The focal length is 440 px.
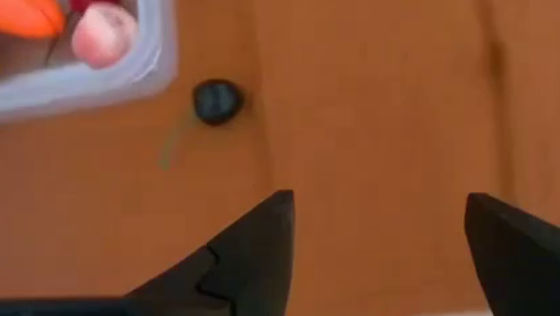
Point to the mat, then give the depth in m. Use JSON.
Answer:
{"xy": [375, 93], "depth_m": 0.221}

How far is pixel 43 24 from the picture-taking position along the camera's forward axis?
0.238 metres

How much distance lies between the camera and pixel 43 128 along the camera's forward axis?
9.90 inches

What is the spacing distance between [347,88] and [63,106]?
152 mm

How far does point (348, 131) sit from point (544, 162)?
0.098m

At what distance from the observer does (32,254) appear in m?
0.242

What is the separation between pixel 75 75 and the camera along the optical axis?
194 mm

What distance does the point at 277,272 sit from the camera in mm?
87

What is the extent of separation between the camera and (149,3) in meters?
0.190

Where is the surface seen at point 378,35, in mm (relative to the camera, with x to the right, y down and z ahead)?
(52, -65, 225)

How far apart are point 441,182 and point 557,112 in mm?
68

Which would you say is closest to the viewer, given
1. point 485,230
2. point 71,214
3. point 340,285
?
point 485,230

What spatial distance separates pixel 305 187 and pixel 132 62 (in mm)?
98

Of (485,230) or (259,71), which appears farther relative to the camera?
(259,71)

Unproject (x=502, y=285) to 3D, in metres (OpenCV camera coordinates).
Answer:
(0.046, 0.026, 0.086)

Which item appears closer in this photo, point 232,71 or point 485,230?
point 485,230

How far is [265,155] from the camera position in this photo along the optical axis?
226 mm

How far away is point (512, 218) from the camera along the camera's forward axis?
0.085 meters
